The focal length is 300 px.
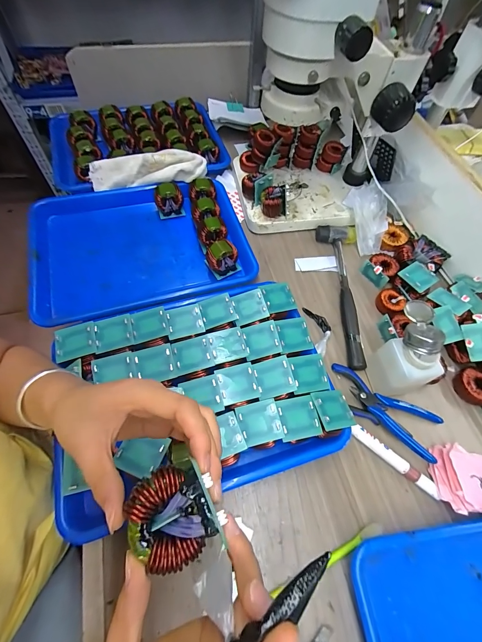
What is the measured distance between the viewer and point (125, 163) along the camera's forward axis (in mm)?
536

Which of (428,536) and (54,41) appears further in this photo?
(54,41)

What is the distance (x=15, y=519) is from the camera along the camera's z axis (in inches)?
9.58

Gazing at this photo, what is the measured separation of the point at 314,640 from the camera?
0.280 m

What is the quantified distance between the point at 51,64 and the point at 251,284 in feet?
5.423

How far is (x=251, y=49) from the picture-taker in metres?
0.628

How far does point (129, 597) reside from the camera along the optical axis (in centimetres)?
14.3

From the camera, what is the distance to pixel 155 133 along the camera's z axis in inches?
24.13

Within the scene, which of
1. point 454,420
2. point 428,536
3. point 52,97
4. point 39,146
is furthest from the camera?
point 39,146

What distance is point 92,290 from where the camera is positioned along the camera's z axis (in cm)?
47.0

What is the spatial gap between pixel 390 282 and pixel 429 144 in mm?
256

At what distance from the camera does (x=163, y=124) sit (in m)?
0.623

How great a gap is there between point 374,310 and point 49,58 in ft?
5.920

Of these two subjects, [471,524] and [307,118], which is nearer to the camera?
[471,524]

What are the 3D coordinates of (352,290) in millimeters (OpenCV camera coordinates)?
(189, -52, 501)

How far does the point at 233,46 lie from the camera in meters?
0.626

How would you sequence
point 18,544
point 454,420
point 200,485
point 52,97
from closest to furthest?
point 200,485
point 18,544
point 454,420
point 52,97

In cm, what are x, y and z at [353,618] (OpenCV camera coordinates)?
(11.2, 29.6, 29.4)

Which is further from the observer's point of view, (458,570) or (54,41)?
(54,41)

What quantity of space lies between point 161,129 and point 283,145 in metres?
0.267

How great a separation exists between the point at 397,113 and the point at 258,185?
22.2 centimetres

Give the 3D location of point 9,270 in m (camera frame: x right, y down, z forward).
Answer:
(-1.358, -0.298, 1.732)

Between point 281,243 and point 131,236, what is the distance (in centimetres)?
27.3
